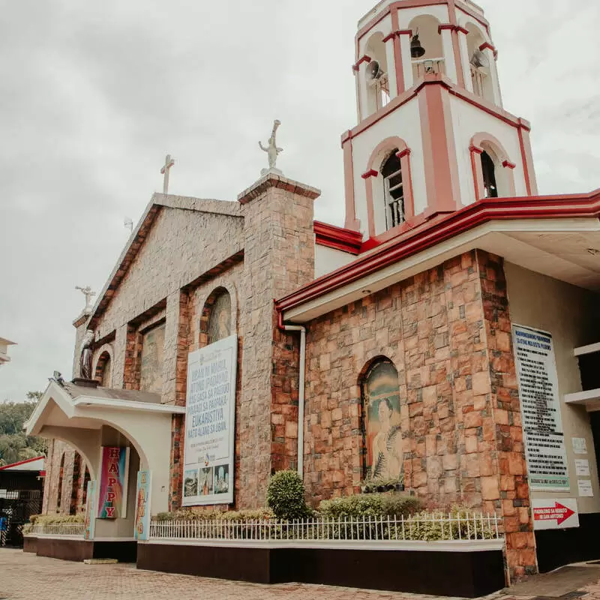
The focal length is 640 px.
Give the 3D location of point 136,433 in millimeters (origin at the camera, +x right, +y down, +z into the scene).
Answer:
(-3887, 3158, 15281)

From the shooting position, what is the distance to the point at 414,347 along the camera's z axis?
415 inches

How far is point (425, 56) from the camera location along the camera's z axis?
1978 centimetres

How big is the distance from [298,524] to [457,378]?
143 inches

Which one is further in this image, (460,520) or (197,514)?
(197,514)

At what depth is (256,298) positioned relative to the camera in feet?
45.1

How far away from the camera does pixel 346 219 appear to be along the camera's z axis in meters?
18.0

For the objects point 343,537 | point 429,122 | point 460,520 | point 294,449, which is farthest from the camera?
point 429,122

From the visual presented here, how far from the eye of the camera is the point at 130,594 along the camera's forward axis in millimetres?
9695

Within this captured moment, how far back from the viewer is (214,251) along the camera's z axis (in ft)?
52.2

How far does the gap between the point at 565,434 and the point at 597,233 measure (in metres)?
3.16

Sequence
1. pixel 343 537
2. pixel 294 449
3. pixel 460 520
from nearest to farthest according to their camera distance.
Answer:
1. pixel 460 520
2. pixel 343 537
3. pixel 294 449

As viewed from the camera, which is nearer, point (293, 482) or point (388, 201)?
point (293, 482)

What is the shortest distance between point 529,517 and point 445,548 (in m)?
1.50

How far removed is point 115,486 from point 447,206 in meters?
11.3

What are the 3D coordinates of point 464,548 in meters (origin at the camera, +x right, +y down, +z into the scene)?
(2.00, 3.01, 7.81)

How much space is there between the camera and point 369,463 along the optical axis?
11.2m

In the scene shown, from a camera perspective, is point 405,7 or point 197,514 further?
point 405,7

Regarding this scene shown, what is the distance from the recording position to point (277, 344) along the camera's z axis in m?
13.1

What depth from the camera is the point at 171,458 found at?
15445mm

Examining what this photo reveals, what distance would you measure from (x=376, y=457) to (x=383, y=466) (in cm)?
27

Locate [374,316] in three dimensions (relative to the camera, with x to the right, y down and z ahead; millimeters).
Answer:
(1343, 290, 11594)

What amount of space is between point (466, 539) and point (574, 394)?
330 centimetres
